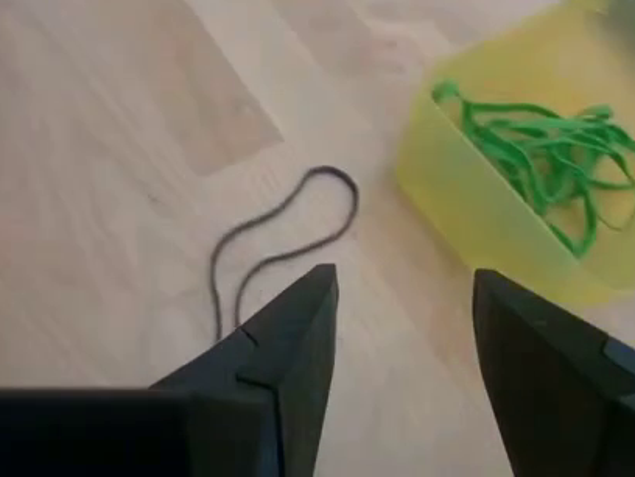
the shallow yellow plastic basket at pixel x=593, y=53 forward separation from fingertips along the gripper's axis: 26.2 centimeters
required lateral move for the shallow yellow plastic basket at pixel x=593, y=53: right
